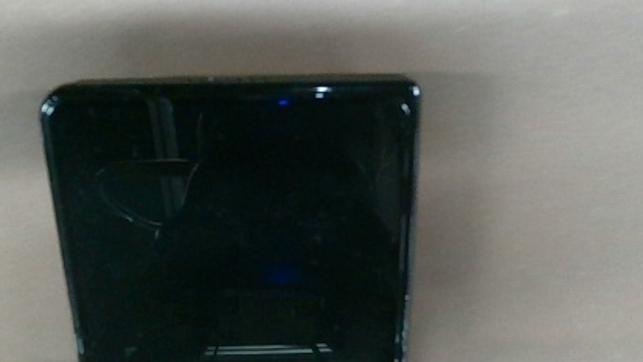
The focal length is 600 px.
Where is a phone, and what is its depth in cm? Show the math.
Location: (233, 212)
Endpoints: (76, 332), (405, 326)
Apparent size = sqrt((405 - 76)**2 + (332 - 326)**2) = 329 px
Actual size ~ 6.9 cm
Depth = focal length * actual size / apparent size = 600 * 6.9 / 329 = 12.6 cm
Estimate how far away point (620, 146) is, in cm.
12.7
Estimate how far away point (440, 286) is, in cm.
14.0
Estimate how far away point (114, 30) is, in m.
0.123
